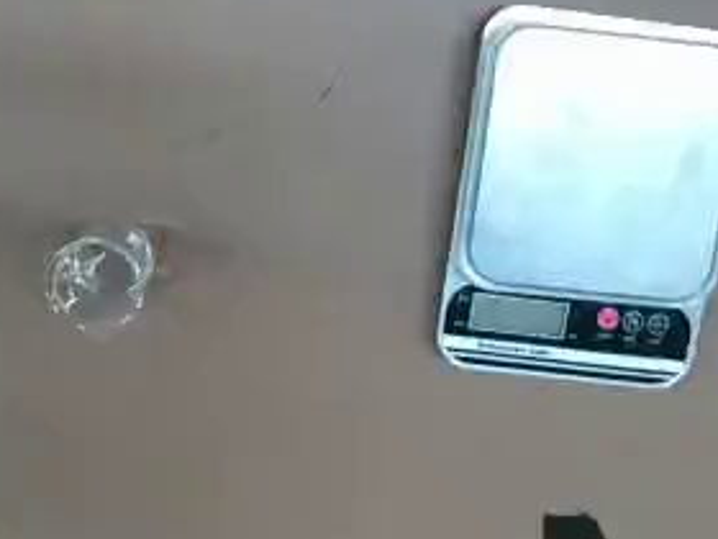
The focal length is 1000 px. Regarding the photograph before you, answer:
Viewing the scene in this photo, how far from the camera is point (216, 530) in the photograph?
0.608m

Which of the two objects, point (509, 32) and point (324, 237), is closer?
point (509, 32)

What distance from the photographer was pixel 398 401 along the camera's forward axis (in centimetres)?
59.3

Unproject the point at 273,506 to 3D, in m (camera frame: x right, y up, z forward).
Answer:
(-0.052, -0.140, 0.606)

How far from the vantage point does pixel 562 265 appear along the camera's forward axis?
548 mm

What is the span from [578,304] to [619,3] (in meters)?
0.167

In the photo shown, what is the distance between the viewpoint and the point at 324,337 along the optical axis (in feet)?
1.903

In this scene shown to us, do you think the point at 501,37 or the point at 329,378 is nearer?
the point at 501,37

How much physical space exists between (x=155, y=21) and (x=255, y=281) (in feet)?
0.510

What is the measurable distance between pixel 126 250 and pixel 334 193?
12.2 centimetres

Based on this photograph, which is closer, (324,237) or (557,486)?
(324,237)

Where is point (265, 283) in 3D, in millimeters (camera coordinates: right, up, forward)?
(-54, -7, 569)

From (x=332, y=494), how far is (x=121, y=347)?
153mm

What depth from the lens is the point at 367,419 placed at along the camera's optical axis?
1.952ft

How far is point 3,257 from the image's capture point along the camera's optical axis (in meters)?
0.555

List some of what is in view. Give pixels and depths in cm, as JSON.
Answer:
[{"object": "white electronic scale", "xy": [598, 193], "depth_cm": 53.4}, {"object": "measuring cup", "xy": [101, 281], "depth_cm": 56.2}]

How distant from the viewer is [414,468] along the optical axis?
60.5 centimetres

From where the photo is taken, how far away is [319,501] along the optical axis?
60.7 cm
